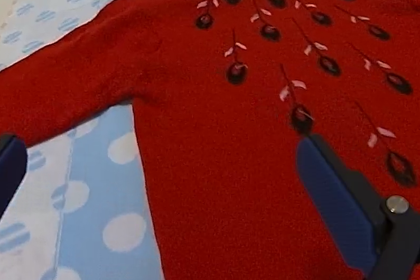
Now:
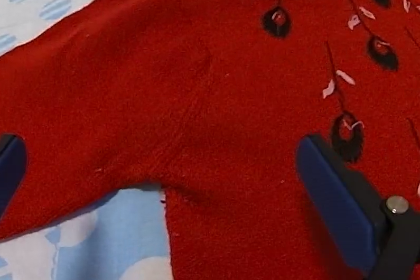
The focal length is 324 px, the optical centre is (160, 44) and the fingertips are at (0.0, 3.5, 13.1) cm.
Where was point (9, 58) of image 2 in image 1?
[41, 52]
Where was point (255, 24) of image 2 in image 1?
[190, 23]
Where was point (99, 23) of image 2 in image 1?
[97, 28]
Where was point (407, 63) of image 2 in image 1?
[287, 36]
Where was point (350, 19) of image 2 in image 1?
[252, 16]
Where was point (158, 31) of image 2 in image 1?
[132, 30]
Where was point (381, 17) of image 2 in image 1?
[275, 13]
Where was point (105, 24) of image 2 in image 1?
[100, 28]
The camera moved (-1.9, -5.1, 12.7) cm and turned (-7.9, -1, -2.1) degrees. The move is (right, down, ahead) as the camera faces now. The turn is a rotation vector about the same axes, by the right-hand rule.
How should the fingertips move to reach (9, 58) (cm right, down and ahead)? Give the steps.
In image 1: (41, 52)
Lens distortion: large, but it mostly cancels out here
With the camera's turn undone = (41, 52) rotated by (7.9, 1, 2.1) degrees = (47, 3)
Shift in y = 3 - 58 = -55 px
Pixels from centre = 3 - 44 = -41 px
Depth = (focal length · move down - pixels from centre · move ahead) / shift = (324 · (-5.1) - (-41) · 12.7) / (-55) = (-1652.4 - (-520.7)) / (-55) = -1131.7 / (-55) = 20.6 cm
Right of the camera ≈ -10.4 cm
Down from the camera ≈ 0.9 cm
Offset = (right, down, depth) - fingertips = (-10.4, 0.9, 20.6) - (0.0, 3.5, 13.1) = (-10.4, -2.6, 7.5) cm
Between the fingers? no
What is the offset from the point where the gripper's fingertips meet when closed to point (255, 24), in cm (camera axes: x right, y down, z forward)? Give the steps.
In image 1: (190, 23)
Lens distortion: too large to triangulate
Estimated depth ≈ 17.8 cm
Right of the camera ≈ 5.4 cm
Down from the camera ≈ -1.1 cm
Offset = (right, down, depth) - fingertips = (5.4, -1.1, 17.8) - (0.0, 3.5, 13.1) = (5.4, -4.6, 4.7) cm
Between the fingers? no
